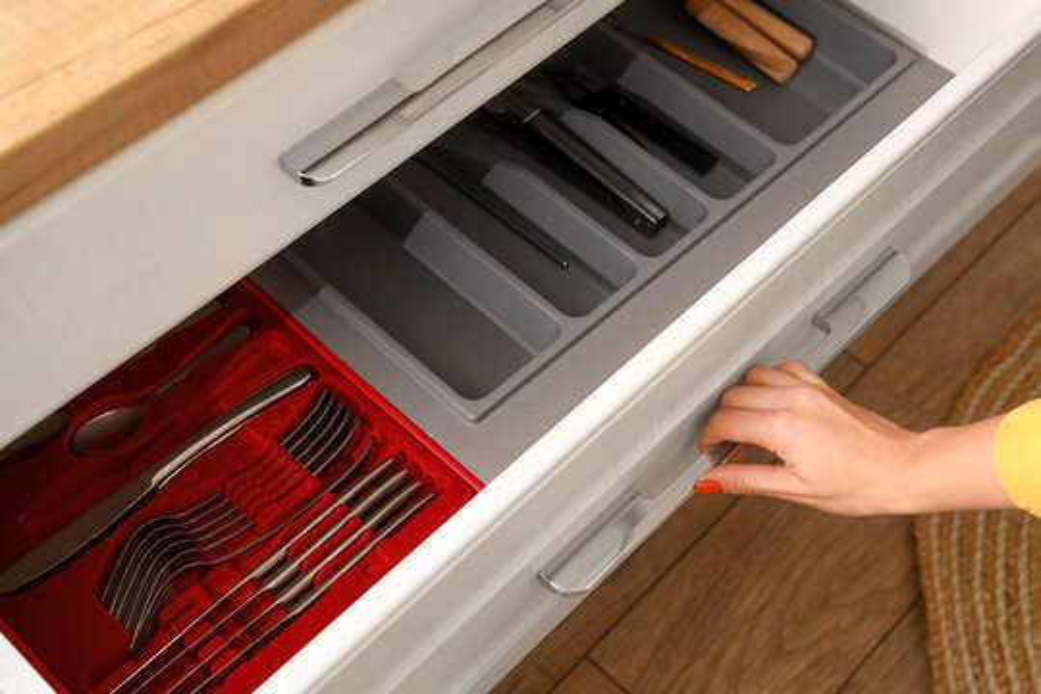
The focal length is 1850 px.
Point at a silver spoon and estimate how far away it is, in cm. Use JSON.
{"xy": [133, 413], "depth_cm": 113.1}
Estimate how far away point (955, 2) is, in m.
1.256
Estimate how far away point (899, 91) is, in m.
1.276
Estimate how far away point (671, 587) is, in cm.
147.0
